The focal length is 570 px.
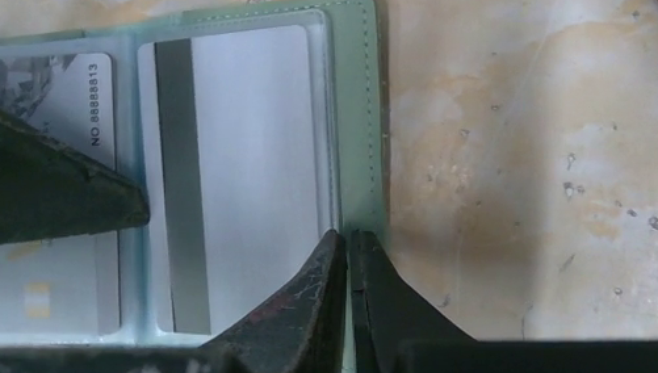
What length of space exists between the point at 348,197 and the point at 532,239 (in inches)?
1.97

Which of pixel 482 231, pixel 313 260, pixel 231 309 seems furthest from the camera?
pixel 231 309

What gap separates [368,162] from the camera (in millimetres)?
155

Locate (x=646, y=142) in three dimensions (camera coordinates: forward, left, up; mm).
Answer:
(129, -76, 10)

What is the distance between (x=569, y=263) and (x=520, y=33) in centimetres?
5.9

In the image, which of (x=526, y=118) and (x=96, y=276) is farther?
(x=96, y=276)

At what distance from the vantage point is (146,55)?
0.567 ft

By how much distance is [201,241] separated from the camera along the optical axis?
171 millimetres

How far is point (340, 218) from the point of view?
6.24 inches

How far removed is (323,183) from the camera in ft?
0.521

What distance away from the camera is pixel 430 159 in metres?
0.149

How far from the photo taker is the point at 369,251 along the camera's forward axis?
127 millimetres

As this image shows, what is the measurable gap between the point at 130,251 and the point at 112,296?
0.58 inches

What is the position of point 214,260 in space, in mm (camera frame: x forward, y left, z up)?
(170, 33, -22)

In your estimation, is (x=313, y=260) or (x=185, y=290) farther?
(x=185, y=290)

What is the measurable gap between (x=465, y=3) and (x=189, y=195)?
95 millimetres

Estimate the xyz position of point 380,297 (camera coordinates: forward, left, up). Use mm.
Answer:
(98, -9, -19)

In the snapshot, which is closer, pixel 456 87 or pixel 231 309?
pixel 456 87

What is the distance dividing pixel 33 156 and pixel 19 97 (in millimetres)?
37

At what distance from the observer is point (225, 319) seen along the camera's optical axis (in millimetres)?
170

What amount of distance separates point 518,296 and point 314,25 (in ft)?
0.298

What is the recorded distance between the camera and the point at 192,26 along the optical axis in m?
0.172

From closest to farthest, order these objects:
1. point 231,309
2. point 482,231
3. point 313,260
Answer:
point 313,260
point 482,231
point 231,309
